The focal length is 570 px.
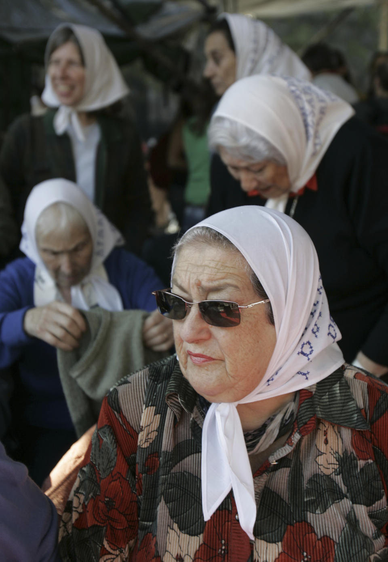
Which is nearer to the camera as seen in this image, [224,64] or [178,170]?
[224,64]

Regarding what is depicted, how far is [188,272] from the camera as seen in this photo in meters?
1.52

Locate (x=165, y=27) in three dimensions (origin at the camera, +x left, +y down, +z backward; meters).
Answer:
(0.32, -2.83, -6.33)

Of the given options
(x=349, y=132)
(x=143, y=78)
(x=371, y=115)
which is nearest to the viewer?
(x=349, y=132)

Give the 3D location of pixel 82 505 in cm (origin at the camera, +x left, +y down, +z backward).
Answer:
(31, 62, -157)

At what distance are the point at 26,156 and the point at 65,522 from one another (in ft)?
7.74

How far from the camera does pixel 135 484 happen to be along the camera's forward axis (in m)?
1.60

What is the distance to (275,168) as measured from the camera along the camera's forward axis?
2.39 m

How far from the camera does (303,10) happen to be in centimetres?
680

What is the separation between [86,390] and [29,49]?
15.3 ft

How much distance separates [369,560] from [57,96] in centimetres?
300

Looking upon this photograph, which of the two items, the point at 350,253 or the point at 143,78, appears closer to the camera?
the point at 350,253

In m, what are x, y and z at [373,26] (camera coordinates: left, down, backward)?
(-4.60, -6.52, -14.52)

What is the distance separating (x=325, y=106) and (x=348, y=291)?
80 cm

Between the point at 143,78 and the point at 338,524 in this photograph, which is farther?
the point at 143,78

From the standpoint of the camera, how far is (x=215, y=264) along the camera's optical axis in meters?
1.48

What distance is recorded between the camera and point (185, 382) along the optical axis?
1632 mm

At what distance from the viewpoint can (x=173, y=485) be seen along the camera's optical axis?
1.54m

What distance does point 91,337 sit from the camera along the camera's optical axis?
86.7 inches

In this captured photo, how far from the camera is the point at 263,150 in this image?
2.34 metres

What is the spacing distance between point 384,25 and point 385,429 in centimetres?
922

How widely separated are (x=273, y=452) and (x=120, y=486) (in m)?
0.44

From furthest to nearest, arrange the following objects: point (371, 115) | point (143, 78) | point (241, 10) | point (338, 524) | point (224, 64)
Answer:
point (143, 78), point (241, 10), point (371, 115), point (224, 64), point (338, 524)
